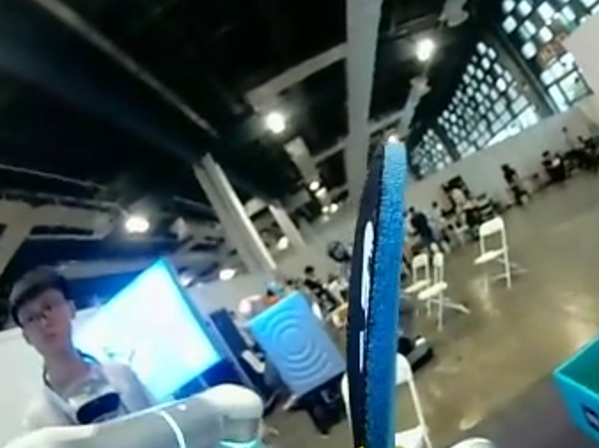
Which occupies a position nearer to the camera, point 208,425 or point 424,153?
point 208,425

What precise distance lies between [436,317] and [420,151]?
15.266ft

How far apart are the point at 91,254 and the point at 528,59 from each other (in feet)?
29.840

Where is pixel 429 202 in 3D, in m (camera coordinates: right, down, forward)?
(2.670, -0.502, 7.458)

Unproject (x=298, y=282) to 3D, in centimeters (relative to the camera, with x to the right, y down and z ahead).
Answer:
(-2.1, 110.8, 708.2)

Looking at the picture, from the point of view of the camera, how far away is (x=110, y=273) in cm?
649.0

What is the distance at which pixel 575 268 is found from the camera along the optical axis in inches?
120.43

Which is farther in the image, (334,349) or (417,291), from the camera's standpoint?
(417,291)

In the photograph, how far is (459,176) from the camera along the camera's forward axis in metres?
7.276

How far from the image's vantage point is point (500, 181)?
6.973m

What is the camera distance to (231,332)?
5114mm

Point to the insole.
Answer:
(380, 282)

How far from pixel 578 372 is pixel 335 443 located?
9.077ft

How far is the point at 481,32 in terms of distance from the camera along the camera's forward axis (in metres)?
6.434

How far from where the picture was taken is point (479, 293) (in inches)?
167.33

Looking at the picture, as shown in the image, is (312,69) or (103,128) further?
(312,69)

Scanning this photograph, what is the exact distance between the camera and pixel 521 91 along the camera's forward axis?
6383mm

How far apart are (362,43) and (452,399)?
18.246 ft
